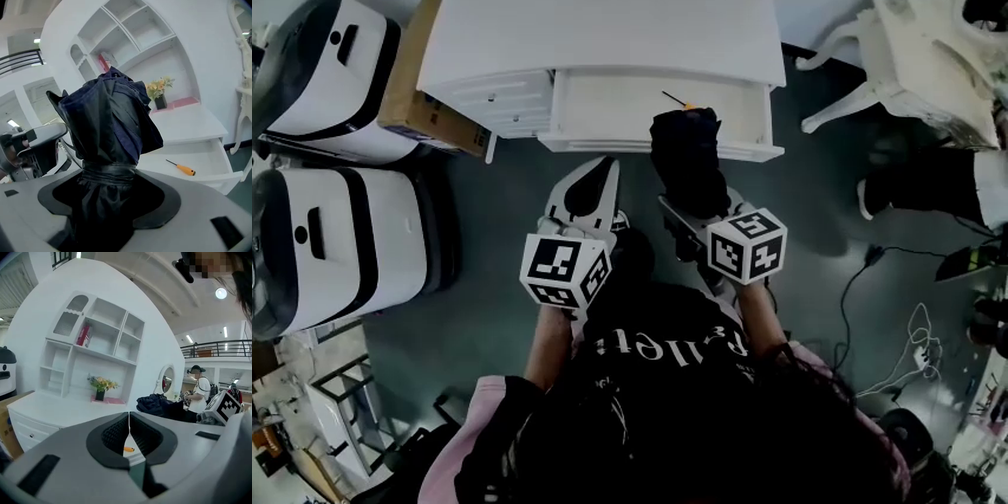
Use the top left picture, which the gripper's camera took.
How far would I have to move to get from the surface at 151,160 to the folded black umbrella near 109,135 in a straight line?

48 centimetres

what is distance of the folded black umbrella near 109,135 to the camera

8 centimetres

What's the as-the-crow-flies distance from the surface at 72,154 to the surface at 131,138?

142 centimetres

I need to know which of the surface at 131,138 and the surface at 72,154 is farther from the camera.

the surface at 72,154

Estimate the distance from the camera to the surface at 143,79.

80 centimetres

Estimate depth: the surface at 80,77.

79 centimetres

